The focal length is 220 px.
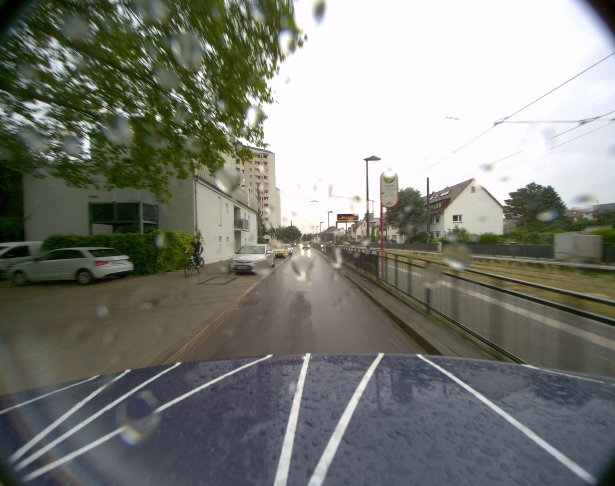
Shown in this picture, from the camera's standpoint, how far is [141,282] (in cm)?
890

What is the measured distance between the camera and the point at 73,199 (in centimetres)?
1333

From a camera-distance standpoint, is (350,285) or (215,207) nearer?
(350,285)

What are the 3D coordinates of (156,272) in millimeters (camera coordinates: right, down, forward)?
(-7285, 1271, 10329)

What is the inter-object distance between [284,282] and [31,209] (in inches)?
671

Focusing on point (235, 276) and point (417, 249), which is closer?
point (235, 276)

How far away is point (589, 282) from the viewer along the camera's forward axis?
7949mm

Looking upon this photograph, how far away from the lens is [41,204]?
13.4m

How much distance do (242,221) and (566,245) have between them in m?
21.9

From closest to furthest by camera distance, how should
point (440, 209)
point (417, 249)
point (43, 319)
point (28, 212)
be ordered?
point (43, 319) → point (28, 212) → point (417, 249) → point (440, 209)

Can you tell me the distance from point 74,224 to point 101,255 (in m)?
8.17

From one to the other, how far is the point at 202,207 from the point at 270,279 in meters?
8.25

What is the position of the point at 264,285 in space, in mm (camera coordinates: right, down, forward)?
(-1778, 1596, 8609)

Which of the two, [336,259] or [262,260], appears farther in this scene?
[336,259]

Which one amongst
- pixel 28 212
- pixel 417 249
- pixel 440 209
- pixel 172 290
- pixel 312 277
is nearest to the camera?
pixel 172 290

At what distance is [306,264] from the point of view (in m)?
15.0

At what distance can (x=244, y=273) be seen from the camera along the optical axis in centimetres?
989

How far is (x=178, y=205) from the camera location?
14.1 meters

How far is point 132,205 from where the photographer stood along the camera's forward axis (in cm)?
1184

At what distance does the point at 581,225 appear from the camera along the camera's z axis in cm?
4216

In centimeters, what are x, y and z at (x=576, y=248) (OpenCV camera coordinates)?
(1273, 16, 1027)

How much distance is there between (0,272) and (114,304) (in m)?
9.03

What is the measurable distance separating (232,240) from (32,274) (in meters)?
12.5
